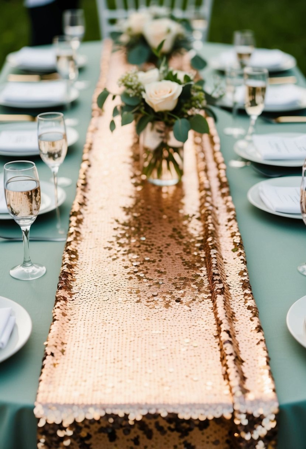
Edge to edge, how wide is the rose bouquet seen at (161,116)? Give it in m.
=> The estimated width of the rose bouquet seen at (161,116) is 0.24 m.
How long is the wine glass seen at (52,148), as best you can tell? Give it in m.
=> Based on the photo, the length of the wine glass seen at (52,148) is estimated at 0.23 m.
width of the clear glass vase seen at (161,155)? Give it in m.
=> The clear glass vase seen at (161,155) is approximately 0.09 m in width.
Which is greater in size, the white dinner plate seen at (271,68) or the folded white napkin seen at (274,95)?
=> When sizing up the white dinner plate seen at (271,68) and the folded white napkin seen at (274,95), the larger one is the white dinner plate.
